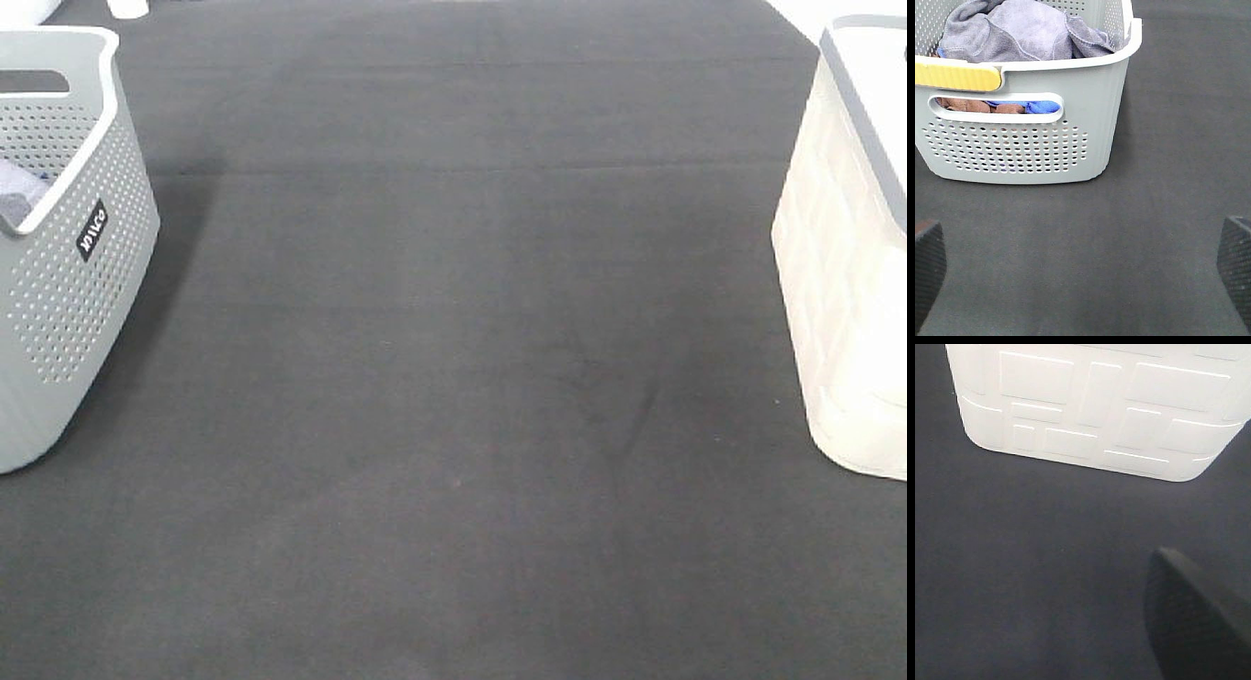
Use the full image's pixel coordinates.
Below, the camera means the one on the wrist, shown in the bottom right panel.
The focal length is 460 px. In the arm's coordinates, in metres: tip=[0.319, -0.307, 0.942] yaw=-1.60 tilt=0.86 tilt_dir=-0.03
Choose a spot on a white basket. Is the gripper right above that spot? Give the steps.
White basket: at (1095, 405)
Spot straight below the gripper: (1013, 662)
Offset right in the image ≈ 0.054 m
Offset up in the image ≈ 0.154 m
Image right, in the arm's axes = (cos(yaw), sin(yaw)) = (cos(-1.60), sin(-1.60)) = (-0.029, -1.000)
Image up, in the arm's axes = (-sin(yaw), cos(yaw)) = (1.000, -0.029)
Move = offset right × image right + offset up × image up = 0.054 × (-0.029, -1.000) + 0.154 × (1.000, -0.029) = (0.152, -0.058) m
Target = tip + move = (0.319, -0.307) + (0.152, -0.058) = (0.471, -0.365) m
Distance to move = √(0.152² + (-0.058)²) = 0.163 m
Lined up (within 0.02 m)? 0.163 ≥ 0.02, so no
